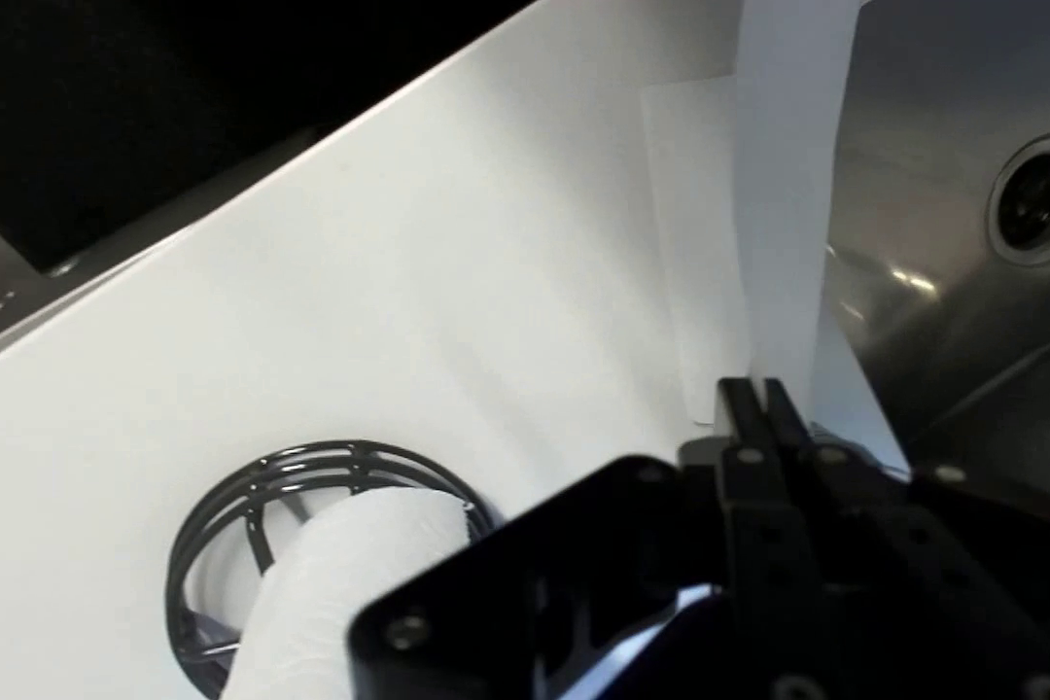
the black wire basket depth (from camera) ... 37 cm
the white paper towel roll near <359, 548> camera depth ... 31 cm
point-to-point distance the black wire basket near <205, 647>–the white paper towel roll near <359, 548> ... 14 cm
